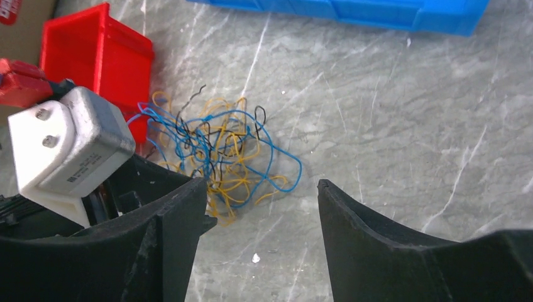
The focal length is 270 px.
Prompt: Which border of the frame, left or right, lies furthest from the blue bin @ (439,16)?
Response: left

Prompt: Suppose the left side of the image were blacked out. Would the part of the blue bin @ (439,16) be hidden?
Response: no

